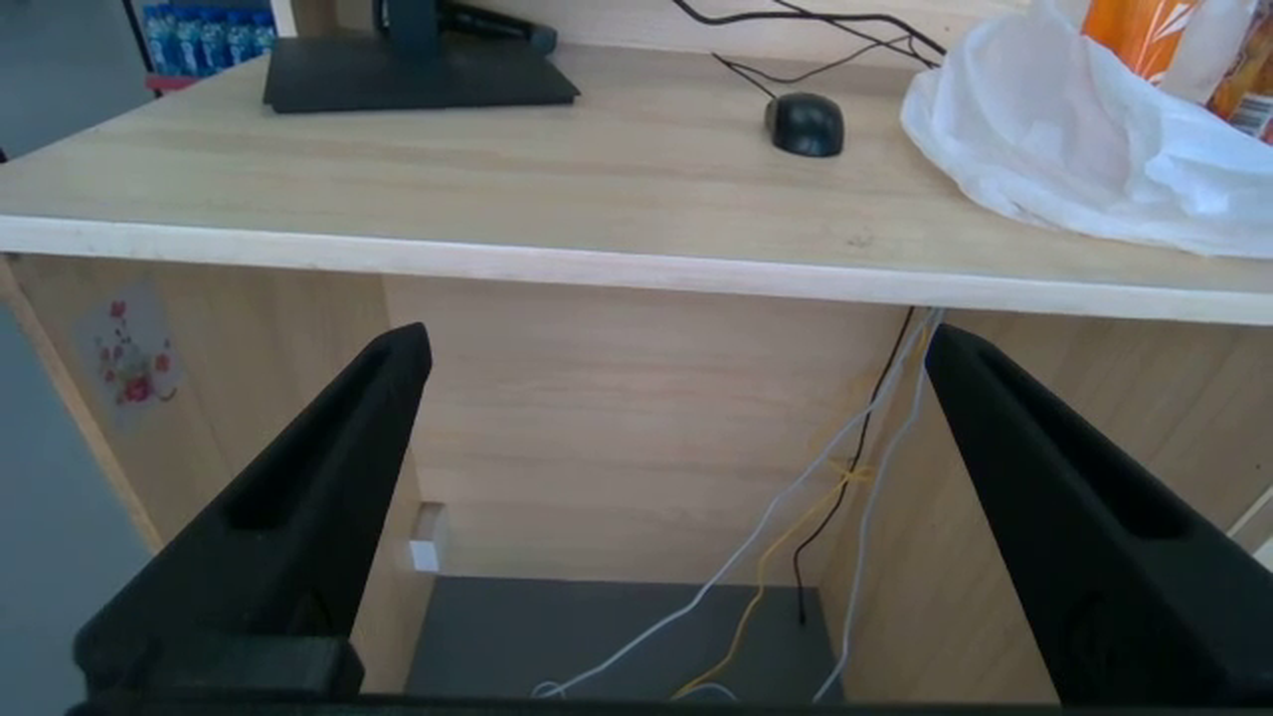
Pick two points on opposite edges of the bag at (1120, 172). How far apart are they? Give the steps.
Physical size ≈ 21.6 cm
Opposite edges: (955, 46), (1230, 256)
Size in pixels = √((1230 - 955)² + (256 - 46)²) = 346 px
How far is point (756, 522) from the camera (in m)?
1.136
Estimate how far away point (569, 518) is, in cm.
114.4
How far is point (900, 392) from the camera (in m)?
0.924
